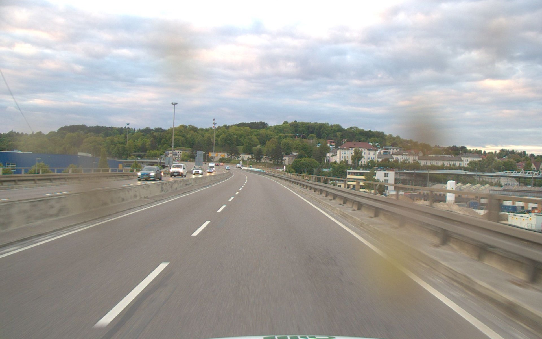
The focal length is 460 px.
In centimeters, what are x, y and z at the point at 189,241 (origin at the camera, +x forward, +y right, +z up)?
(961, -181, -150)

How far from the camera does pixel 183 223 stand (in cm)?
1247

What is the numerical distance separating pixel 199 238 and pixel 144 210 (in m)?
6.91

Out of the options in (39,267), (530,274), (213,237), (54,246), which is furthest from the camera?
(213,237)

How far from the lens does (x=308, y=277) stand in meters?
6.47

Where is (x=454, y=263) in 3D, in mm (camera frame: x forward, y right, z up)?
(6574, 2588, -1336)

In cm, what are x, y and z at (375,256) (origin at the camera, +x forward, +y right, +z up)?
(800, 175, -151)

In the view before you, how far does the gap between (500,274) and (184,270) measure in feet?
14.4

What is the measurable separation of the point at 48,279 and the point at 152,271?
4.53ft

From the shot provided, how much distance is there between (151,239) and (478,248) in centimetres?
633

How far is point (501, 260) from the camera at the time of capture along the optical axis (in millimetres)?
6454

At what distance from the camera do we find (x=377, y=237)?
34.0ft

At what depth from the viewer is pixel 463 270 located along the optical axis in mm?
6184

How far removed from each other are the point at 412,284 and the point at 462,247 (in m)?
1.95

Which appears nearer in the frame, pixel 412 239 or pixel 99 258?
pixel 99 258

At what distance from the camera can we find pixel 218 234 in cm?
1061

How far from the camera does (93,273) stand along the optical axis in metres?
6.66

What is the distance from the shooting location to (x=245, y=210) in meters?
16.7

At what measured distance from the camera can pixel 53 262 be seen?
729 cm

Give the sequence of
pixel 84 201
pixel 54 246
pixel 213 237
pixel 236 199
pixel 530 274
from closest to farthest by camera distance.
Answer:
1. pixel 530 274
2. pixel 54 246
3. pixel 213 237
4. pixel 84 201
5. pixel 236 199

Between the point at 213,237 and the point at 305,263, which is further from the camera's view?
the point at 213,237

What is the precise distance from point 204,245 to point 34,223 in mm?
4901

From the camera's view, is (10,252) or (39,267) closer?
(39,267)
